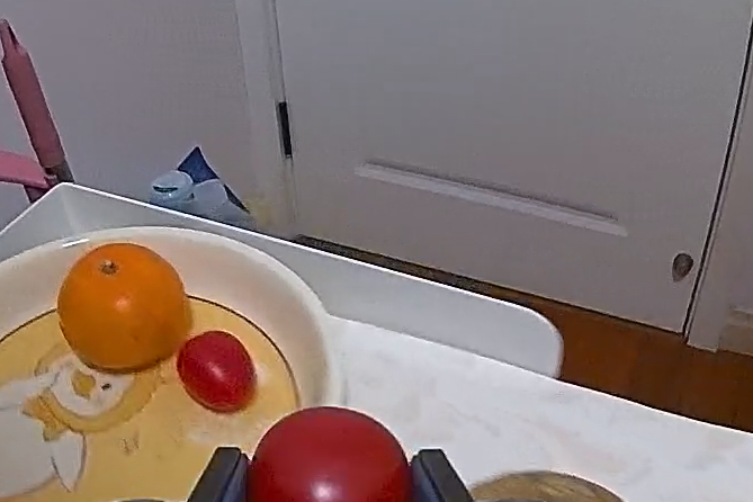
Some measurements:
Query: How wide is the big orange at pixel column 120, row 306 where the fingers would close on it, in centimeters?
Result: 6 cm
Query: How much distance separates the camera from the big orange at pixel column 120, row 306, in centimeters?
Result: 36 cm
